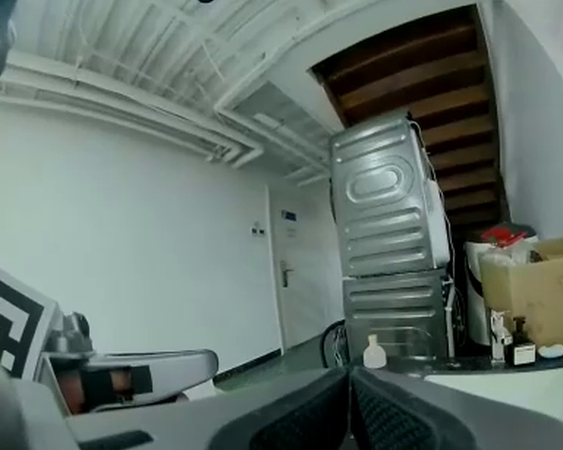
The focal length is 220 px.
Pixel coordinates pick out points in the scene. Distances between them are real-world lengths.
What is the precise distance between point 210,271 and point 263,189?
121.6cm

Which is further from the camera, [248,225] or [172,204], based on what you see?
[248,225]

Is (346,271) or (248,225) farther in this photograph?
(248,225)

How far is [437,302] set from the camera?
0.740 m

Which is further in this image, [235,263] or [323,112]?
[235,263]

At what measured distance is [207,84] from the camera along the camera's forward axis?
1.869 m

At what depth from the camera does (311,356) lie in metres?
2.215

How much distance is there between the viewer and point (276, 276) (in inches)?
105.46

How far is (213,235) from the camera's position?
7.455ft

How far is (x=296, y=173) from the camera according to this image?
3118 millimetres

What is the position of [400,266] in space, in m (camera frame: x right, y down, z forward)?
(0.529, 0.179, 0.879)

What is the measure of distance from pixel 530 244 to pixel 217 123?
2.318 m

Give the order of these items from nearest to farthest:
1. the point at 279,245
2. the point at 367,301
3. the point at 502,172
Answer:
the point at 367,301 → the point at 502,172 → the point at 279,245

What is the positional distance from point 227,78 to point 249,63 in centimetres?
24.8

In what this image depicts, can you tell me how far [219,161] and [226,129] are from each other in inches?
20.43

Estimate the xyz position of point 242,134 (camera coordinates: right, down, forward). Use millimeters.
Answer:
(-394, -869, 2171)

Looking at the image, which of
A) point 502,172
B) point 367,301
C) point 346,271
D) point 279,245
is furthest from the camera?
point 279,245

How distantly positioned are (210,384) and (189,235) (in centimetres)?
135.6

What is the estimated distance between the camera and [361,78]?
155.8 cm

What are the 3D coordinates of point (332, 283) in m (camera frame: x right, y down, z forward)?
(0.781, 0.935, 3.386)

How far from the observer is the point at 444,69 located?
1.174m

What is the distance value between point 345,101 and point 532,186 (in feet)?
5.375

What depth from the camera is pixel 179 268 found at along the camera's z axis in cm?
196.0
